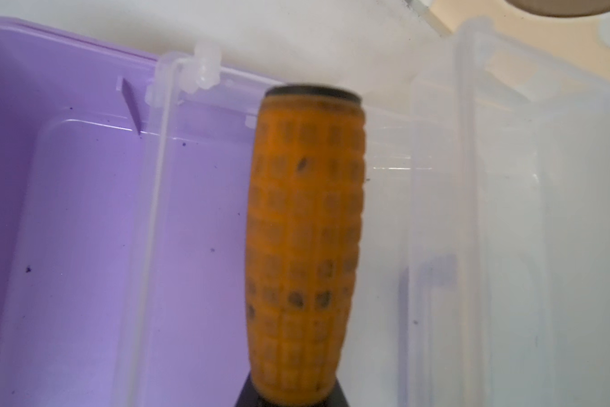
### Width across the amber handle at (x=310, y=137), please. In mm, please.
24 millimeters or so.

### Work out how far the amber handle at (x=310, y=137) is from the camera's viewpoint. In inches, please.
It's 2.3 inches away.

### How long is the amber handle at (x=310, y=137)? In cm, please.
Probably 6.2 centimeters.

